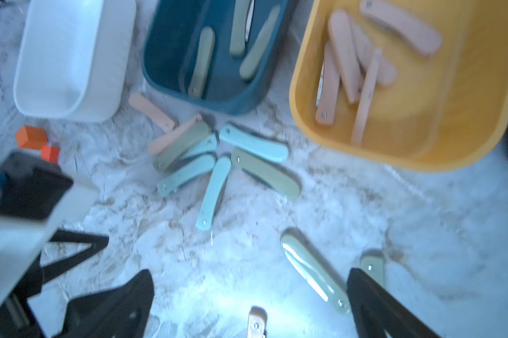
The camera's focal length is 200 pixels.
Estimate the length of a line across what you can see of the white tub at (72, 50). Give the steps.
Real span ~ 16.9 cm
Edge pixels: (20, 44), (128, 60)
Apparent span = sqrt((128 - 20)**2 + (60 - 44)**2) = 109 px
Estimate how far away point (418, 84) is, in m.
0.218
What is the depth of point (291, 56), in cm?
26.5
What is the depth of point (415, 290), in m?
0.205
